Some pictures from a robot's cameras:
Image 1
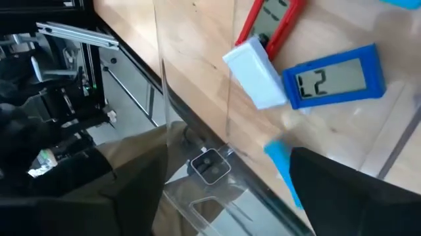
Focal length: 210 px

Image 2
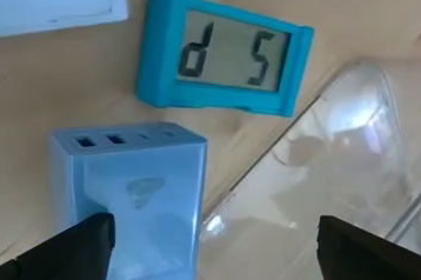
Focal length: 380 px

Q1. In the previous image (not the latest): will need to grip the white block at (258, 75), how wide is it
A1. 3 cm

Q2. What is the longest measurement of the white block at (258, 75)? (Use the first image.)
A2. 6 cm

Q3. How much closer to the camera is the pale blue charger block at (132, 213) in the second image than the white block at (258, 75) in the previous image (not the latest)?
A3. 7 cm

